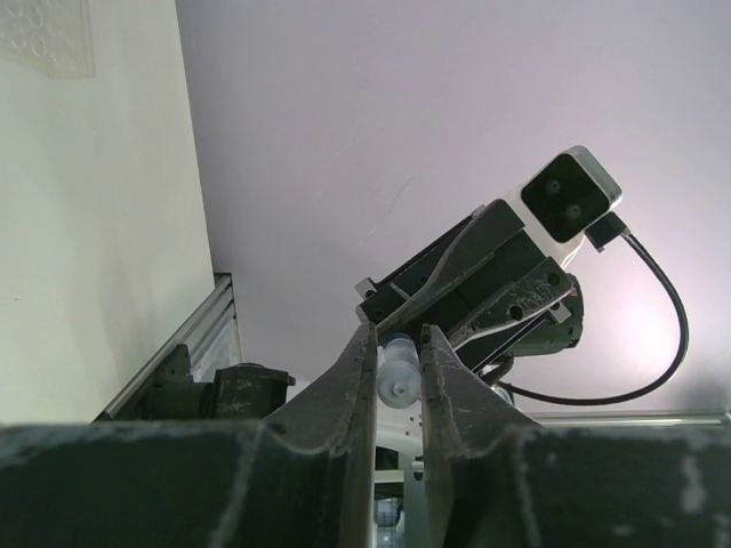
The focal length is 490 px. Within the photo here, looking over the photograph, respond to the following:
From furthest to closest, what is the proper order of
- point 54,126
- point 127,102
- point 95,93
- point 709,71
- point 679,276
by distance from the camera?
point 679,276
point 709,71
point 127,102
point 95,93
point 54,126

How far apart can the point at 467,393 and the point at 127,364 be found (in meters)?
0.515

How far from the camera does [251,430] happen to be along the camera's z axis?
0.117ft

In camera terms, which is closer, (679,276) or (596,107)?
(596,107)

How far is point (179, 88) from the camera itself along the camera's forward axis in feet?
2.152

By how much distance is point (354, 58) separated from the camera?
0.705 metres

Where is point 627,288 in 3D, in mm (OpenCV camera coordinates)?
(455, 25, 813)

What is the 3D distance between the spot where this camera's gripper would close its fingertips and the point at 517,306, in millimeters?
112

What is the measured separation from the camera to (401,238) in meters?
0.798

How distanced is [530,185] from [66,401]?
1.346 ft

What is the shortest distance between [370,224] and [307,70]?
9.66 inches

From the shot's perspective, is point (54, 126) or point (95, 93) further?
point (95, 93)

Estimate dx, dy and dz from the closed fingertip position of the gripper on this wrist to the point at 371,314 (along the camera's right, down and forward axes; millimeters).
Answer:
(-7, 3, 107)

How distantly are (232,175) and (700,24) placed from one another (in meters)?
0.725

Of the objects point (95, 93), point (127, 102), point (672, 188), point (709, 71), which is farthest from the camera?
point (672, 188)

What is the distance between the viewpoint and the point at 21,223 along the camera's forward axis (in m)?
0.381

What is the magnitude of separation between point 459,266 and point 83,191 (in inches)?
14.82

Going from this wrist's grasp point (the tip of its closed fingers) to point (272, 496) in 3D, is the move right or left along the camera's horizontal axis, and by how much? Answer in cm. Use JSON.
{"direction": "left", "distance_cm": 1.8}

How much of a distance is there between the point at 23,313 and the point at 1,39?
0.640ft

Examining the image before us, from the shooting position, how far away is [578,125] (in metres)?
0.720

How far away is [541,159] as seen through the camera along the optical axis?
2.432ft

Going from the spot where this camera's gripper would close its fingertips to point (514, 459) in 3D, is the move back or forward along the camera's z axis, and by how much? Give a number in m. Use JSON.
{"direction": "back", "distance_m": 0.113}

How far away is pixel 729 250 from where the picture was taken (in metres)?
0.779

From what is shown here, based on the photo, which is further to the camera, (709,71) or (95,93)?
(709,71)

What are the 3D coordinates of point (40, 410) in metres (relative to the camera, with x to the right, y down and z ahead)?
(-0.251, 0.106, 0.399)

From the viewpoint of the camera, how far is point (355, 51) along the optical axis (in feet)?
2.303

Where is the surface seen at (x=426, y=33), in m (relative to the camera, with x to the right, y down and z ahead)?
(0.088, -0.340, 0.688)
